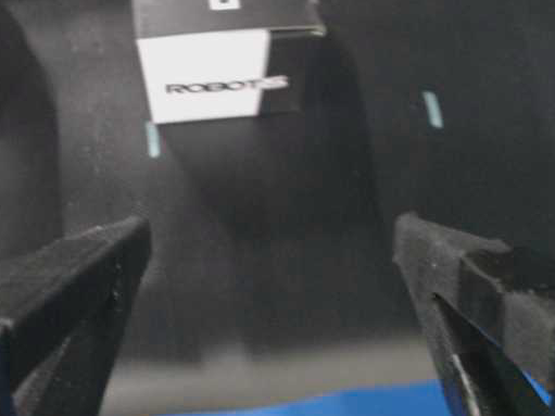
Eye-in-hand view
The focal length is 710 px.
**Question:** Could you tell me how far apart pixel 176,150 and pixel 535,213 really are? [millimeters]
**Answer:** About 121 mm, straight-line.

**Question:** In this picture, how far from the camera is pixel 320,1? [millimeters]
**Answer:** I'd say 252 mm.

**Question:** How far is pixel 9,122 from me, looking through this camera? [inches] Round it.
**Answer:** 9 in from the camera.

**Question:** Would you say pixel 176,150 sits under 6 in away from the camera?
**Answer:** No

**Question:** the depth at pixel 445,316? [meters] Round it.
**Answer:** Around 0.13 m.

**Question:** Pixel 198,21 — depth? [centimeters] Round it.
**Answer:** It's 18 cm away.

